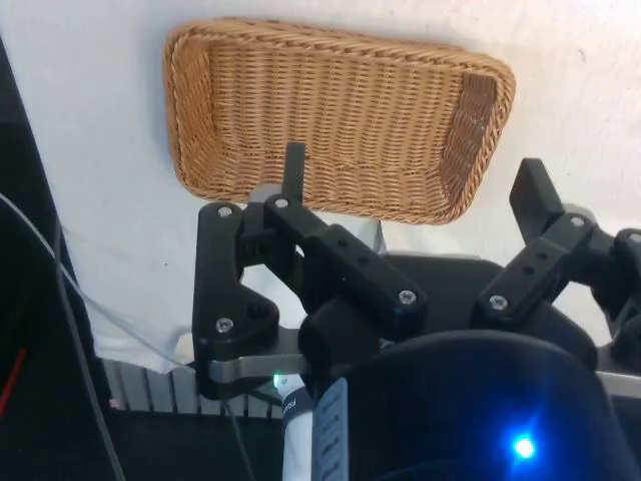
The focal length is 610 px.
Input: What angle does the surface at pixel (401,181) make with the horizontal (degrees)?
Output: 70 deg
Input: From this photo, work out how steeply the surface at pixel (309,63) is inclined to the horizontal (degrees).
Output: 2 deg
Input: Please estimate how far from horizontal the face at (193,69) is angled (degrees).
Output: 71 deg
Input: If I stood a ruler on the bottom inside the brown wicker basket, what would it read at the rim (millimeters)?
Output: 56 mm
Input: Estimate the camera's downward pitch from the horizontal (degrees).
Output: 45 deg
